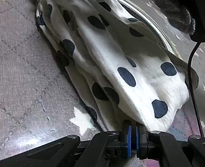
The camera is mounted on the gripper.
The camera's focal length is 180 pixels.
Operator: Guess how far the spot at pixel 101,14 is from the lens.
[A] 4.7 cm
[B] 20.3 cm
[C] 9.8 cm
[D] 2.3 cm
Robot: B
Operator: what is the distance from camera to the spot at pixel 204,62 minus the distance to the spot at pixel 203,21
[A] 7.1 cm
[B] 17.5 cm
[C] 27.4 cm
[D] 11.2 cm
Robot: C
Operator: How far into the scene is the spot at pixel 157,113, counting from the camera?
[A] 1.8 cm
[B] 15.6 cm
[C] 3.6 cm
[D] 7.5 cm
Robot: B
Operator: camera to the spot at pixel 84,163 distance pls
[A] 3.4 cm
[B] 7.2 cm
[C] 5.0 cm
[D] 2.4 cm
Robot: B
